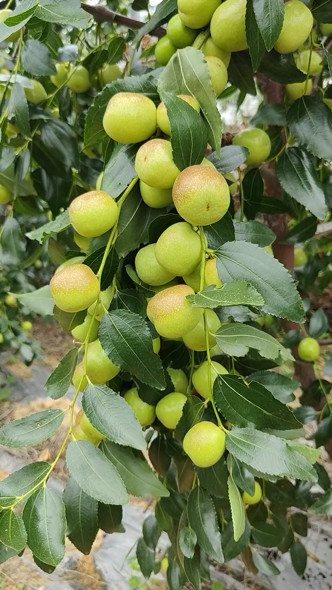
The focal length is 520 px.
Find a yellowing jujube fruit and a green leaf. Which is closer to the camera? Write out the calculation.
Yellowing jujube fruit: pixel (201, 195), depth ≈ 26.1 cm
Green leaf: pixel (196, 85), depth ≈ 29.3 cm
Depths: 26.1 < 29.3
Closer to the camera: yellowing jujube fruit
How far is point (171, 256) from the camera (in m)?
0.282
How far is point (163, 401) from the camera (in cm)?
37.4
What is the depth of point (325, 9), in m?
0.369
